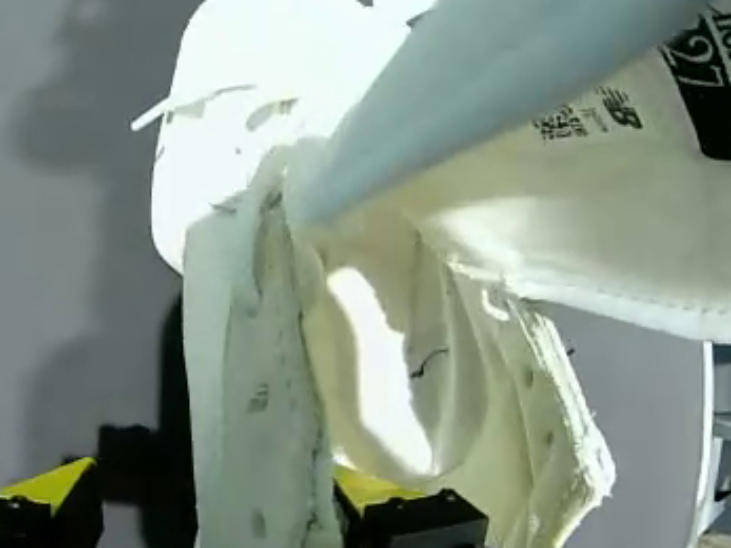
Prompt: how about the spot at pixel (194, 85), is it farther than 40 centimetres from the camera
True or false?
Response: False

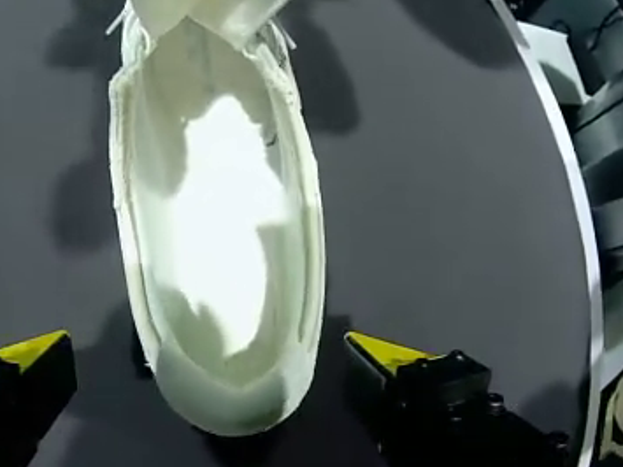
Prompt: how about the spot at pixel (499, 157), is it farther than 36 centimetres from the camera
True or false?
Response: False

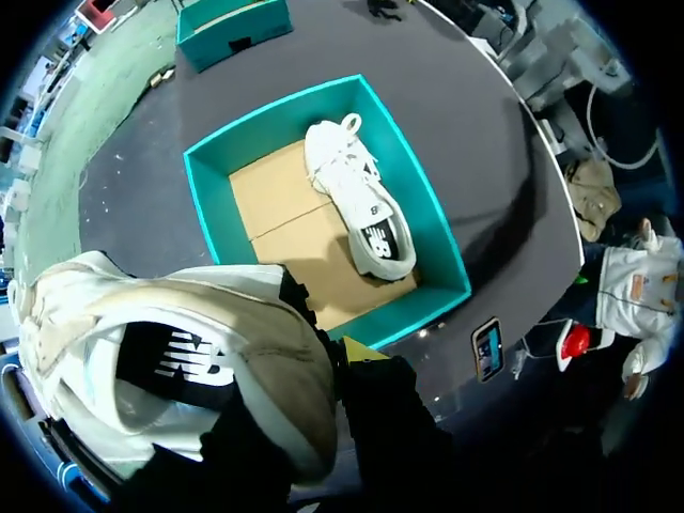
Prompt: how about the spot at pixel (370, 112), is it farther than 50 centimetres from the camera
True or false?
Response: False

